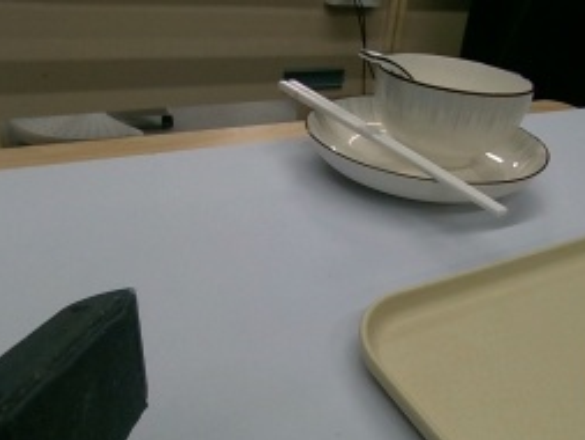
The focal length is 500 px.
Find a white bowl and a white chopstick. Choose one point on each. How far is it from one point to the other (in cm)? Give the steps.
White bowl: pixel (454, 110), depth: about 32.5 cm
White chopstick: pixel (468, 188), depth: about 28.5 cm
Offset in the image plane: about 5.8 cm
Depth offset = 32.5 - 28.5 = 4.0 cm
Total distance = sqrt(offset in the image plane^2 + depth offset^2) = sqrt(5.8^2 + 4.0^2) = 7.0 cm
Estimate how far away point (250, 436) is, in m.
0.179
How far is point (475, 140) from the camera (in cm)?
34.3
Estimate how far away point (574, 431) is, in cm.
19.1
